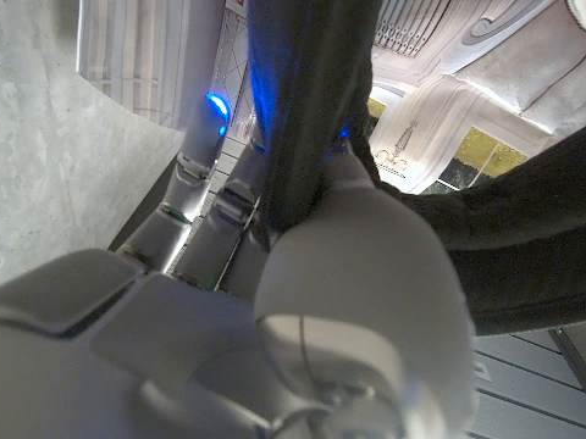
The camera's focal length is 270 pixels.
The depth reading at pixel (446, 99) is 65.1 cm.
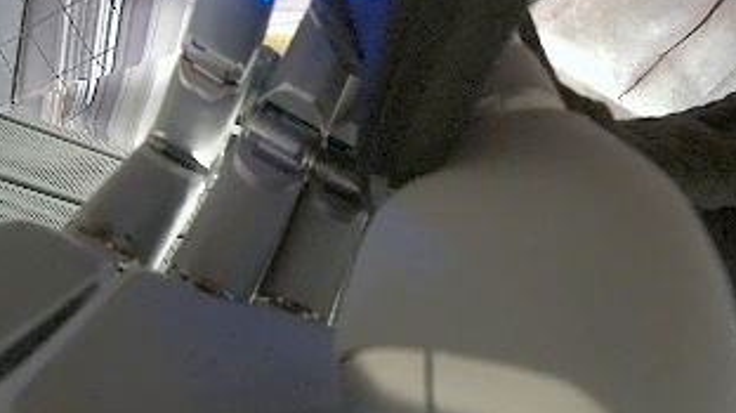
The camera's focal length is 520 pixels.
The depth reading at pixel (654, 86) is 60.4 cm.
